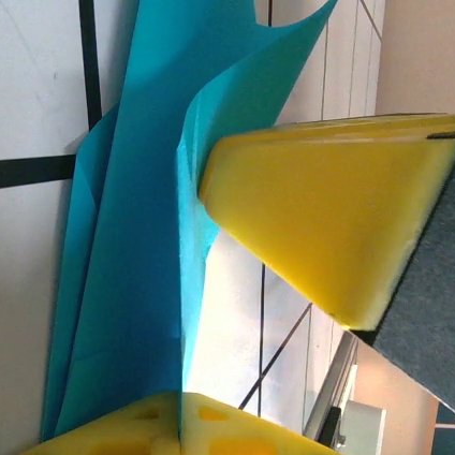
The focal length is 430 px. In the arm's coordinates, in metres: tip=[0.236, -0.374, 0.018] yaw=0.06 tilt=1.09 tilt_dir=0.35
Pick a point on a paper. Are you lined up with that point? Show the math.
Paper: at (214, 74)
Going straight down, the gripper lands at: (131, 401)
Error right in the picture ≈ 0.012 m
Error up in the picture ≈ 0.072 m
Picture right, in the arm's axes = (cos(yaw), sin(yaw)) = (cos(0.06), sin(0.06)) = (0.998, 0.060)
Picture up, in the arm's axes = (-sin(yaw), cos(yaw)) = (-0.060, 0.998)
Move = error right * picture right + error up * picture up = 0.012 * (0.998, 0.060) + 0.072 * (-0.060, 0.998) = (0.008, 0.073) m
New position = tip + move = (0.236, -0.374) + (0.008, 0.073) = (0.244, -0.301) m
Distance to move = sqrt(0.008^2 + 0.073^2) = 0.073 m
Lined up (within 0.02 m)? 0.073 >= 0.02, so no
